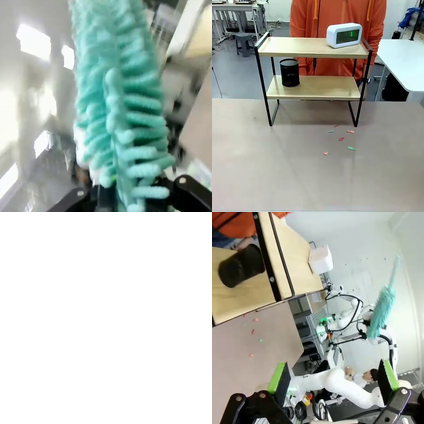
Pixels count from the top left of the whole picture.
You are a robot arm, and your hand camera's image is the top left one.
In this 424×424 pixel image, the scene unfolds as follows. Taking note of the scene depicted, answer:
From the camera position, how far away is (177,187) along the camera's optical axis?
0.300 feet

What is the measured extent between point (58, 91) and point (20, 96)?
1805mm

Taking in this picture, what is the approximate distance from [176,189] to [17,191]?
13.209ft

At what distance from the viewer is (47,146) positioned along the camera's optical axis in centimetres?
453.1

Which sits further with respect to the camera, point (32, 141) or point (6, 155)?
point (32, 141)

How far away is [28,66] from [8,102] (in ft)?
2.00

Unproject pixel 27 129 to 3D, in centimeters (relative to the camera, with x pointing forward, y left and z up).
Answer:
(328.5, 157.3, -45.3)

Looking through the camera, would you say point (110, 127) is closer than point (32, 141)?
Yes

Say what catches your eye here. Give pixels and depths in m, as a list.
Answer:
- fluffy teal duster [118, 99]: 0.106 m

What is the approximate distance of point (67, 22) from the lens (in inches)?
116.63

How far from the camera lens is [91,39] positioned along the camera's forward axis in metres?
0.12

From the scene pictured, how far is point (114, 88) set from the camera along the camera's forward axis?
0.353ft

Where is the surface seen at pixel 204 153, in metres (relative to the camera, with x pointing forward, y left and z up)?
(0.751, -0.483, -0.237)

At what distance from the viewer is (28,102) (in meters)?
2.94

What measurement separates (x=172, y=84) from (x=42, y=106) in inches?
104.35

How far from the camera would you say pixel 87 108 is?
4.67 inches

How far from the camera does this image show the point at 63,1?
245.4 cm

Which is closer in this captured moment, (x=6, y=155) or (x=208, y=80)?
(x=208, y=80)
